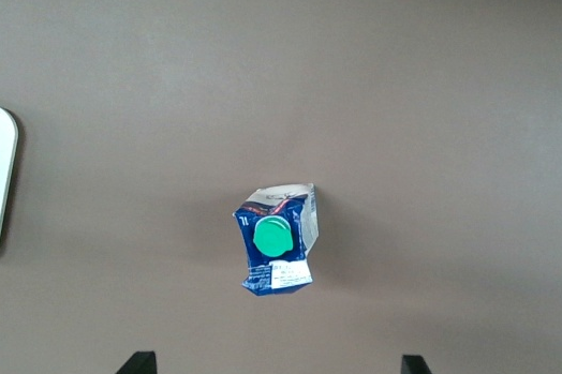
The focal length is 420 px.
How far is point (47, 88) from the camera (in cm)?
53.5
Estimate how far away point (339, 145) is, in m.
0.525
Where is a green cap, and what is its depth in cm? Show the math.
Location: (272, 239)
Edges: (272, 215), (272, 256)
Size in pixels = 256 − 215 = 41 px
Real size ≈ 3.4 cm
Depth = focal length × real size / size in pixels = 420 × 3.4 / 41 = 34.8 cm
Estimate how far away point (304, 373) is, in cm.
57.5
